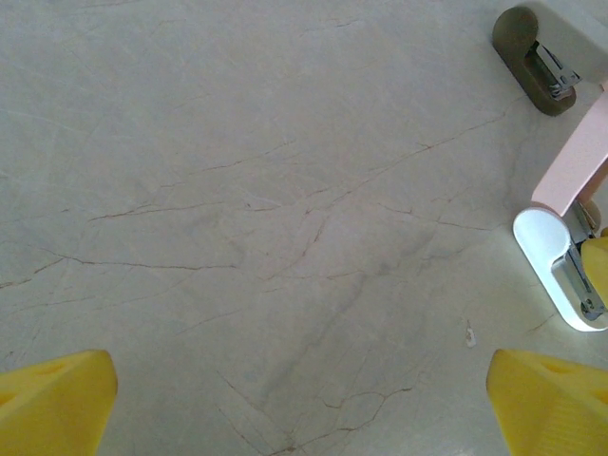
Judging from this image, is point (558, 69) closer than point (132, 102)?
No

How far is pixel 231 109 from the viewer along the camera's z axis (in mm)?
164

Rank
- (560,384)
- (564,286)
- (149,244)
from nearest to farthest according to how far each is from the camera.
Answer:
(560,384) → (149,244) → (564,286)

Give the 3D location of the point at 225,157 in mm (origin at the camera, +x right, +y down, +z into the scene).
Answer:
(-31, -30, 157)

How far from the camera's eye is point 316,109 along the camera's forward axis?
0.18 meters

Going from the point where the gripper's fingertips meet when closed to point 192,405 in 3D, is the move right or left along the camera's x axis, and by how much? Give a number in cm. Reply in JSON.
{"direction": "left", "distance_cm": 3.7}

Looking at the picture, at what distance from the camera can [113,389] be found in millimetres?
93

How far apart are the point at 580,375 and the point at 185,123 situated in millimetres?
152

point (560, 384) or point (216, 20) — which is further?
point (216, 20)

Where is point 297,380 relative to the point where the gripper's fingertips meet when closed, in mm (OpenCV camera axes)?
(-1, 21, 44)

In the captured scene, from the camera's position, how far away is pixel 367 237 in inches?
6.41

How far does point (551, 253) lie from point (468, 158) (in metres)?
0.06

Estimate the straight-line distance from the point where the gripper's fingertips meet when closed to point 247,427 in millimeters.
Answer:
52

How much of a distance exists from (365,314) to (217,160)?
88 millimetres

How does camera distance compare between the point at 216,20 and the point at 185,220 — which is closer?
the point at 185,220

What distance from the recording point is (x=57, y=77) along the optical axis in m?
0.15

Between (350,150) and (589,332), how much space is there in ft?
0.48

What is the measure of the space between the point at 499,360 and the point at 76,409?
0.315 feet

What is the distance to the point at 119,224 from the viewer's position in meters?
0.14

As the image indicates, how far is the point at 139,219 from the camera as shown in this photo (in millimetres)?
140

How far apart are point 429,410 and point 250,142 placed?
13.3 centimetres

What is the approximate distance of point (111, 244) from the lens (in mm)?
134

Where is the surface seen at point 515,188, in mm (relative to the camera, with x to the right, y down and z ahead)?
(114, -21, 195)

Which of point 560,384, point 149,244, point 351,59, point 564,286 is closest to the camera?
point 560,384

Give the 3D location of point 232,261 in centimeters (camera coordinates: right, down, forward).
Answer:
(-2.6, 1.3, 14.4)

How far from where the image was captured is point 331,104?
0.18m

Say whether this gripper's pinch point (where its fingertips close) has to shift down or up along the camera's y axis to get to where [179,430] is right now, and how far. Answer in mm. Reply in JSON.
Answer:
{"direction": "down", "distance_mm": 31}
